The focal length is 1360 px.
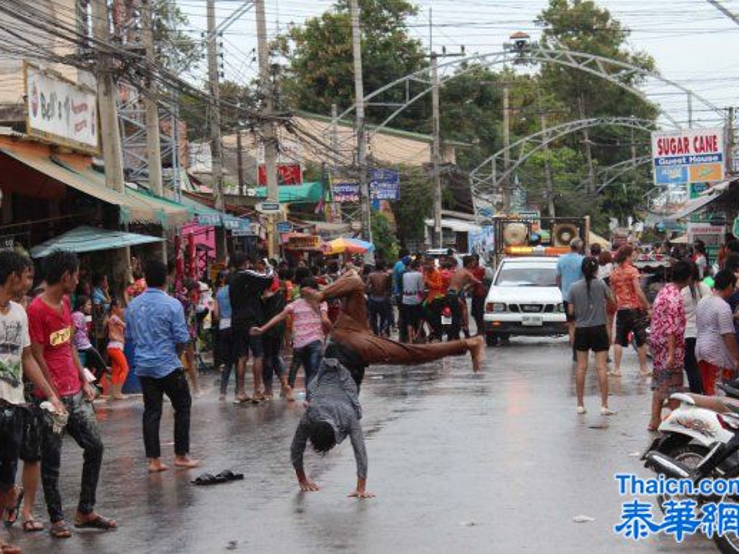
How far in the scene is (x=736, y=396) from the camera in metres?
8.59

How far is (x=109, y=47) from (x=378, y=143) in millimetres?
49686

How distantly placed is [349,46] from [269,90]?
1369 inches

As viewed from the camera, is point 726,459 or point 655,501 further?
point 655,501

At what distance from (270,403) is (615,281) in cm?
575

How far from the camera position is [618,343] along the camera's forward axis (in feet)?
68.6

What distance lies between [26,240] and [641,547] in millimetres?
21639

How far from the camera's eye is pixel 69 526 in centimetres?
1001

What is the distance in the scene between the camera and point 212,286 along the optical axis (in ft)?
97.5

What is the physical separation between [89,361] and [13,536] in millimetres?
9571

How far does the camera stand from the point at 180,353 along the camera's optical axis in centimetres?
1226

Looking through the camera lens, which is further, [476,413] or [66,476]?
[476,413]

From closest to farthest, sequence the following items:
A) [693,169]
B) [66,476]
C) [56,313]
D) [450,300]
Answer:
1. [56,313]
2. [66,476]
3. [450,300]
4. [693,169]

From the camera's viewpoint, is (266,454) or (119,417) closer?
(266,454)

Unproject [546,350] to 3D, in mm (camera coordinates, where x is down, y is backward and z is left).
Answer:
(1434, -26590, -3453)

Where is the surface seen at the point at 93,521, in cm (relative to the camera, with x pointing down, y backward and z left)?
(176, -977, 198)

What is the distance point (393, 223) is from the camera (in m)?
68.1

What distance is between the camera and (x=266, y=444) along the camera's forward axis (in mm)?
14051

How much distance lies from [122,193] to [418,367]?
6.65 m

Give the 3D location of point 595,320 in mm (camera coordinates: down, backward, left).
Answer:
(500, -15665, -2591)

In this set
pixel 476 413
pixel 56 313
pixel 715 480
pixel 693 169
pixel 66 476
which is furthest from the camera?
pixel 693 169

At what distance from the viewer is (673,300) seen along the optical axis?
13224 millimetres

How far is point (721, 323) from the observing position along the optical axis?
42.1 feet
